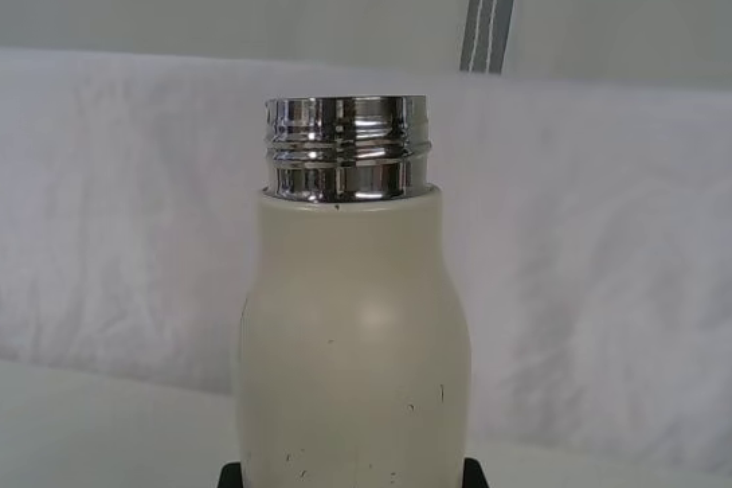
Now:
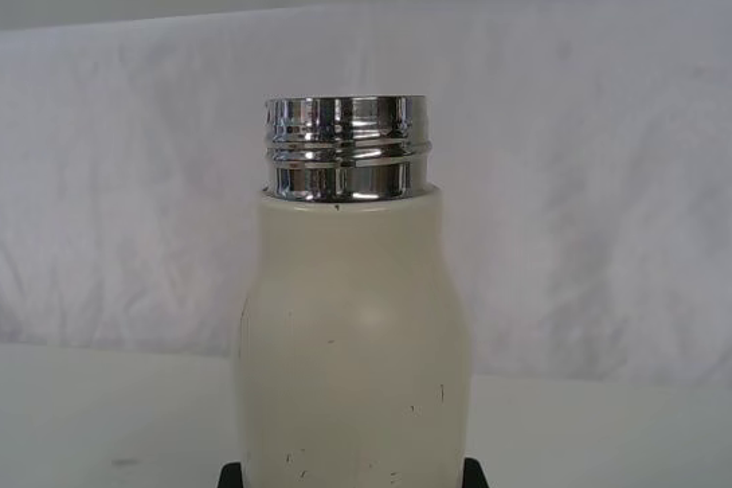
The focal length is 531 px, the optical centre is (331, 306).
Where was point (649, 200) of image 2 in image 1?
[615, 277]
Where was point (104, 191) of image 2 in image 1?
[93, 214]
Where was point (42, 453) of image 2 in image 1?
[11, 482]
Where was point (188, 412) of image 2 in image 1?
[160, 447]
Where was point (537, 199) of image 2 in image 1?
[513, 265]
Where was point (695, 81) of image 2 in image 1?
[663, 173]
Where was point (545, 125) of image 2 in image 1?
[525, 198]
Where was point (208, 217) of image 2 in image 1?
[195, 249]
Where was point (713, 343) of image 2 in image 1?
[664, 413]
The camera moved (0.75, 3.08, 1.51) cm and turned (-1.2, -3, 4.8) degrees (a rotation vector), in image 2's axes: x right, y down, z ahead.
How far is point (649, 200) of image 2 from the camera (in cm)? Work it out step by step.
Match in image 1: (615, 277)
Lens distortion: small
With the camera's turn undone = (615, 277) rotated by (1.2, 3, -4.8) degrees = (648, 239)
Disparity in y = 239 - 200 = 39 px
Pixels from centre = 239 - 306 = -67 px
Depth = (focal length * move down - pixels from centre * move ahead) / disparity = (531 * 3.08 - (-67) * 1.51) / 39 = (1635.48 - (-101.17)) / 39 = 1736.65 / 39 = 44.5 cm
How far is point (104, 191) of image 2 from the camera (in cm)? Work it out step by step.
Match in image 1: (93, 214)
Lens distortion: small
With the camera's turn undone = (93, 214) rotated by (1.2, 3, -4.8) degrees = (118, 223)
Disparity in y = 223 - 191 = 32 px
Pixels from centre = 223 - 306 = -83 px
Depth = (focal length * move down - pixels from centre * move ahead) / disparity = (531 * 3.08 - (-83) * 1.51) / 32 = (1635.48 - (-125.33)) / 32 = 1760.81 / 32 = 55.0 cm
